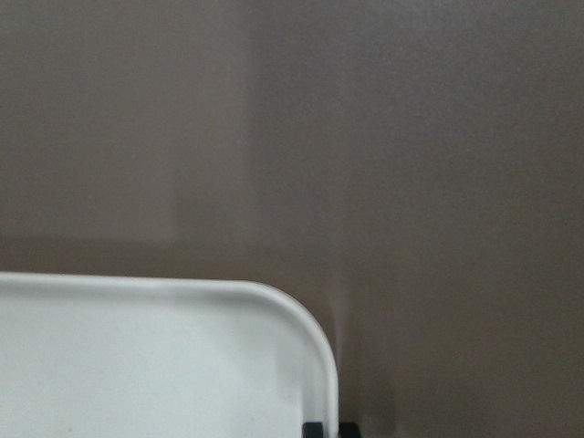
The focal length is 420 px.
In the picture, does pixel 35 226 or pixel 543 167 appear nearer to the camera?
pixel 543 167

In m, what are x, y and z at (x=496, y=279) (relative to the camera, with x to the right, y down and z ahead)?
(0.069, 0.021, 0.143)

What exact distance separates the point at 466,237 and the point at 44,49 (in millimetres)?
186

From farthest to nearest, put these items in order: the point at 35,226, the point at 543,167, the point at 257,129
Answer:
the point at 35,226 > the point at 257,129 > the point at 543,167

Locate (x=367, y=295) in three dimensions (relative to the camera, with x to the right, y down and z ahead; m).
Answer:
(0.027, 0.028, 0.153)

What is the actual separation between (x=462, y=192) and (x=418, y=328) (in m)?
0.050

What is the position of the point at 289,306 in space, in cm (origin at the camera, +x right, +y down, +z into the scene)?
(-0.1, 3.3, 15.5)

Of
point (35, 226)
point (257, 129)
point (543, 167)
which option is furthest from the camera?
point (35, 226)

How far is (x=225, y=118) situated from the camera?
16.2cm

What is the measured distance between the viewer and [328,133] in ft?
0.503

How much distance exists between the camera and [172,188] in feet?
0.552

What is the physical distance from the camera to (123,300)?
6.64 inches

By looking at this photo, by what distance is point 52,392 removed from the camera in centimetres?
17.3

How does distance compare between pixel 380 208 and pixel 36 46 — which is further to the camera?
pixel 36 46

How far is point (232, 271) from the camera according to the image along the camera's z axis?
0.164m

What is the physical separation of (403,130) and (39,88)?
15.2 cm

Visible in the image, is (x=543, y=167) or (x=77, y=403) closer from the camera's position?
(x=543, y=167)

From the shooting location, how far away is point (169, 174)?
16.8 cm

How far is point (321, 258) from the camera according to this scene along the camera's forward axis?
156 millimetres

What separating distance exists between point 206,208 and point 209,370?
0.207 feet

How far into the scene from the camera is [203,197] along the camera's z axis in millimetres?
165

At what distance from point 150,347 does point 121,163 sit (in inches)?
2.95
